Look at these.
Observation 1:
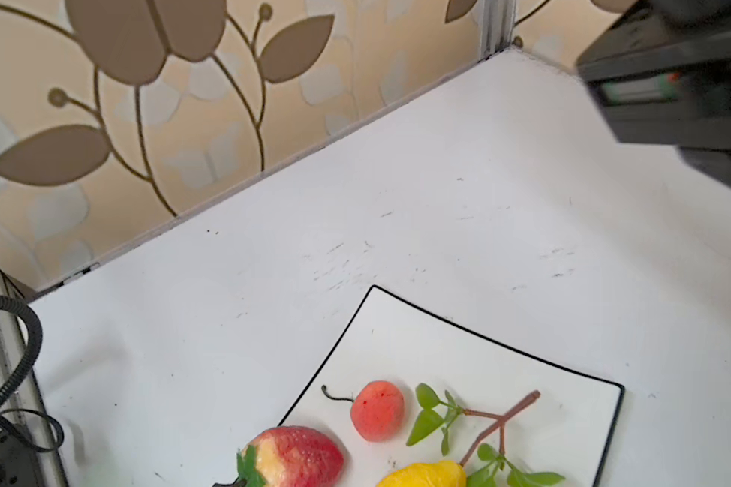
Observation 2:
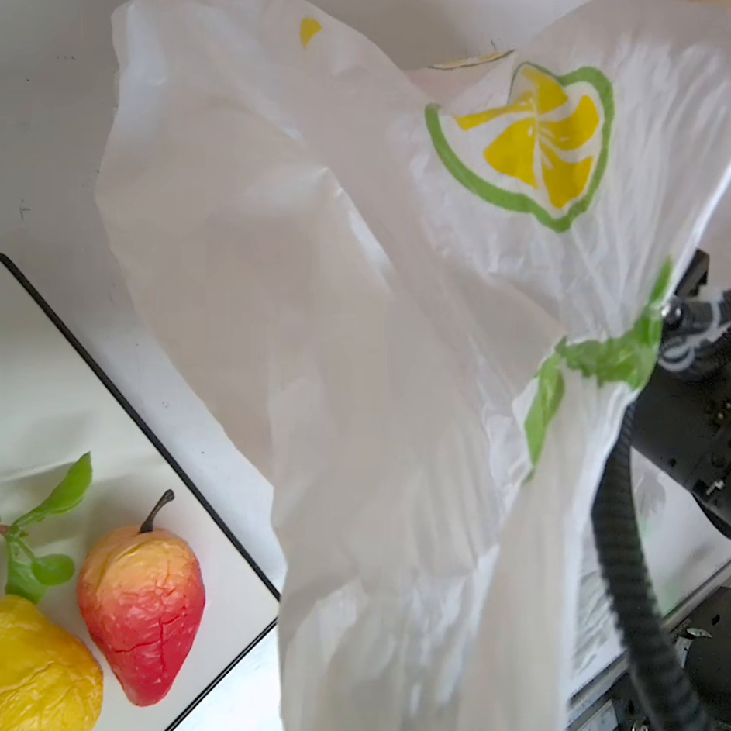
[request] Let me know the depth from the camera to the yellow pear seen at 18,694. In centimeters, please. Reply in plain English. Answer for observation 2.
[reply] The distance from the camera to the yellow pear seen at 18,694 is 19.4cm.
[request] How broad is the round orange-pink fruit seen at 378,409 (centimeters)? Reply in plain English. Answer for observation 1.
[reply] Edge to edge, the round orange-pink fruit seen at 378,409 spans 4.1cm.
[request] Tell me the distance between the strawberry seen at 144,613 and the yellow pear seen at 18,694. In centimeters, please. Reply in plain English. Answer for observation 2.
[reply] The distance from the strawberry seen at 144,613 to the yellow pear seen at 18,694 is 4.6cm.
